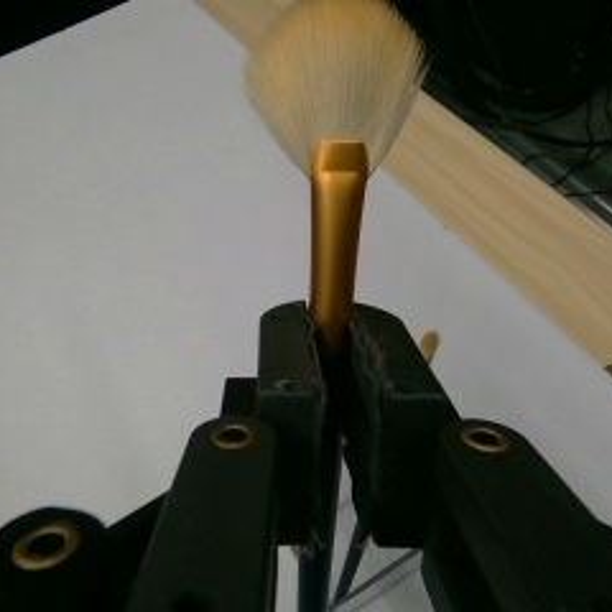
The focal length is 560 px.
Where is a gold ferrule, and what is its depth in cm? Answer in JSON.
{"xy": [340, 159], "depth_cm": 8.6}
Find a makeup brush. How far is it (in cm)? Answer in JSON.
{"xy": [335, 65], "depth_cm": 8.7}
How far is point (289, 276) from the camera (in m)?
0.36
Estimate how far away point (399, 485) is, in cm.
7.6
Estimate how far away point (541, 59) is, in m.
1.32
